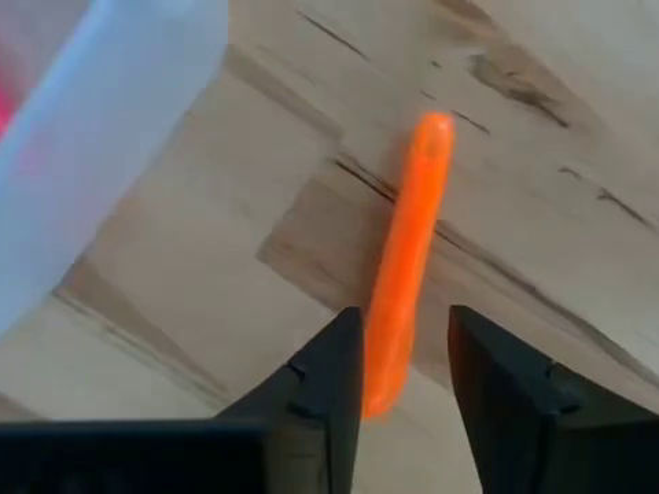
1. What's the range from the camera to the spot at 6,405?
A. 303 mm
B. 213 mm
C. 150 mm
C
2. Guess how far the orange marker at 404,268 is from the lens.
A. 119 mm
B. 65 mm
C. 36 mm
A
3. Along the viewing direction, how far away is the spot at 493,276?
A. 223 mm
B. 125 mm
B
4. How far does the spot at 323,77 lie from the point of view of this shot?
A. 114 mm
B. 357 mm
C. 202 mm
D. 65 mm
A
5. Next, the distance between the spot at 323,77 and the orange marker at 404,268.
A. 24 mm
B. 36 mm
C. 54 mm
C
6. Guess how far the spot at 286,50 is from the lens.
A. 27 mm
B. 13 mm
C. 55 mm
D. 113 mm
D
